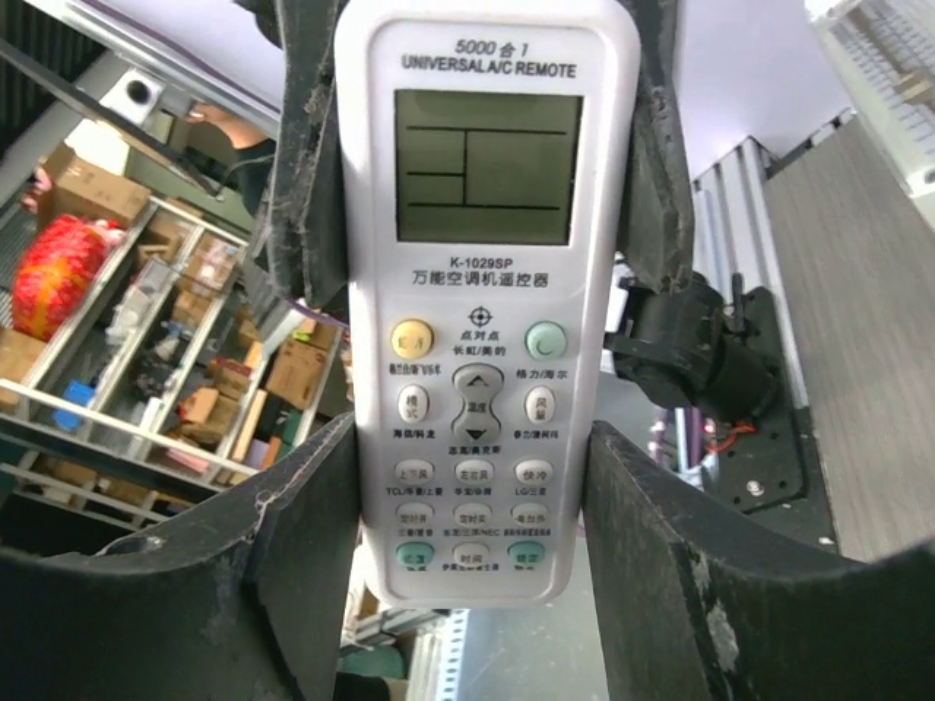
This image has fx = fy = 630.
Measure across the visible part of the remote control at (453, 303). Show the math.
Real size ≈ 4.7 cm
Edges: (351, 303), (607, 303)
Size in the image = 607 - 351 = 256 px
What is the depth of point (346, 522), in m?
0.126
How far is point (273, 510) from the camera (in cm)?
8.5
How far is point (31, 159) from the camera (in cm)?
368.3
